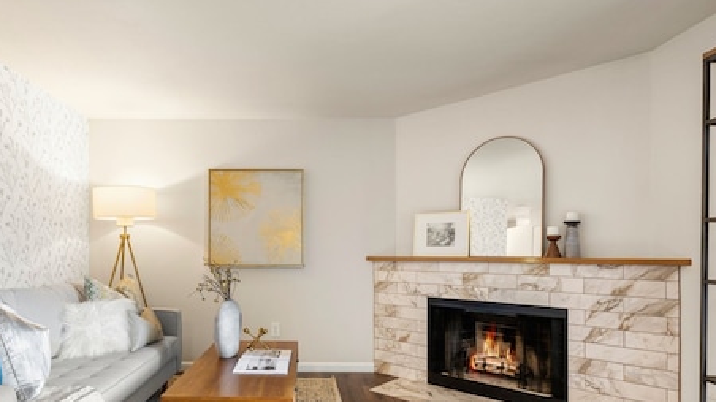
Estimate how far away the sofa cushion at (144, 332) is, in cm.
319.7
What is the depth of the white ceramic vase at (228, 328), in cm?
279.5
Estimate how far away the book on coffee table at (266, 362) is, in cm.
259.2
